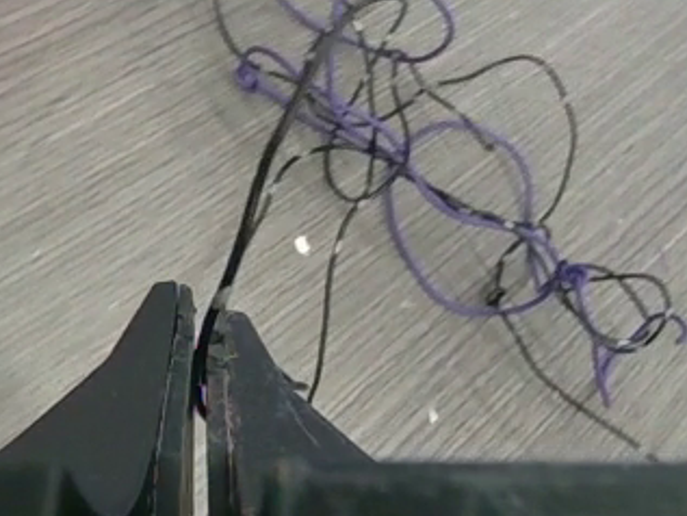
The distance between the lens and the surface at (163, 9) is 27 cm.
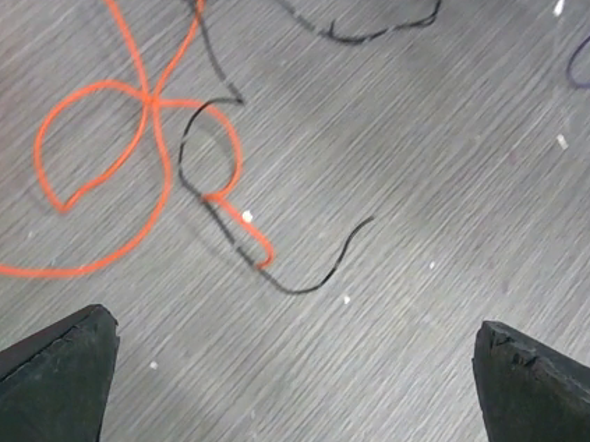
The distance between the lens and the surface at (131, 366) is 26 cm.
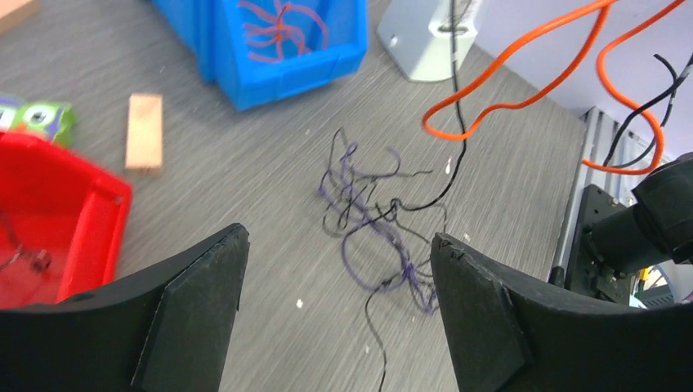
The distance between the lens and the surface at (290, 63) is 32 cm.
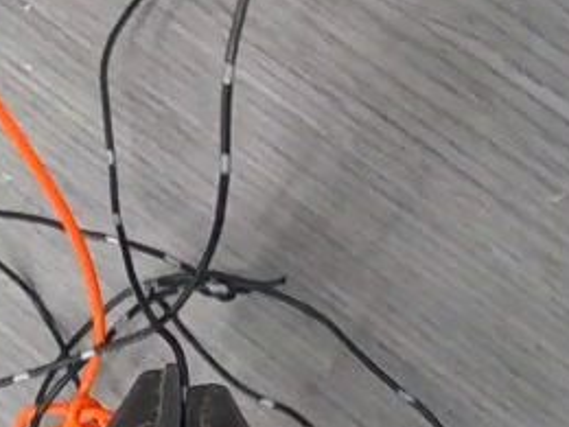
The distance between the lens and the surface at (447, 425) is 19 cm.
